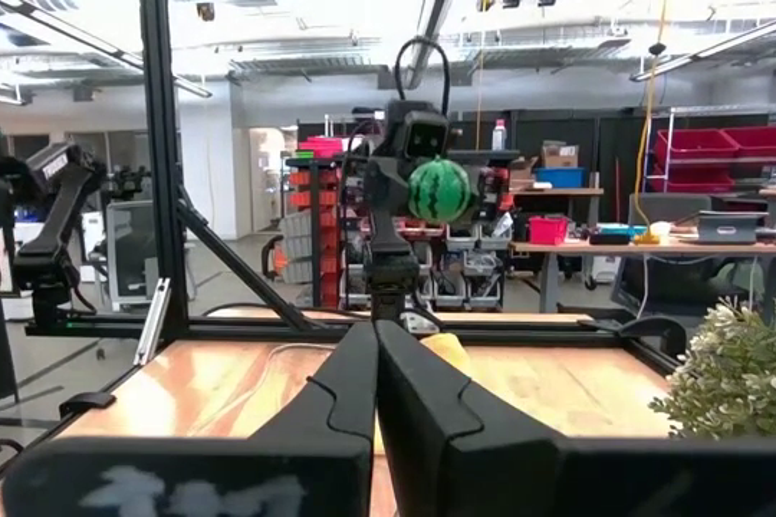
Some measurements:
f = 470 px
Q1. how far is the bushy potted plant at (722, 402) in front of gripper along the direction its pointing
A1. 0.128 meters

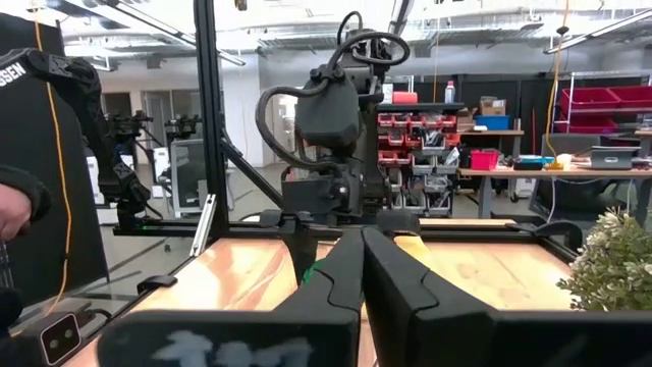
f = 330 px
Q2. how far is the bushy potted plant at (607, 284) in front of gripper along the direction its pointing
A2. 0.125 meters

